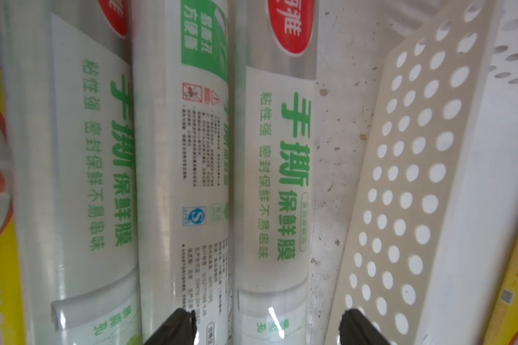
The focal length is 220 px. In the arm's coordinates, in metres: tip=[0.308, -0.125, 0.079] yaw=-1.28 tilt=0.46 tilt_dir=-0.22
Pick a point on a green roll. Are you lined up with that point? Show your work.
Green roll: pixel (274, 171)
Spot straight below the gripper: (257, 291)
Offset right in the picture ~ 0.009 m
Offset up in the picture ~ 0.061 m
Picture right, in the arm's axes = (cos(yaw), sin(yaw)) = (cos(-1.28), sin(-1.28)) = (0.287, -0.958)
Picture up, in the arm's axes = (-sin(yaw), cos(yaw)) = (0.958, 0.287)
Move = offset right * picture right + offset up * picture up = 0.009 * (0.287, -0.958) + 0.061 * (0.958, 0.287) = (0.061, 0.009) m
Target = tip + move = (0.308, -0.125) + (0.061, 0.009) = (0.369, -0.116) m
Distance to move = sqrt(0.061**2 + 0.009**2) = 0.062 m
Lined up (within 0.02 m)? 0.062 >= 0.02, so no
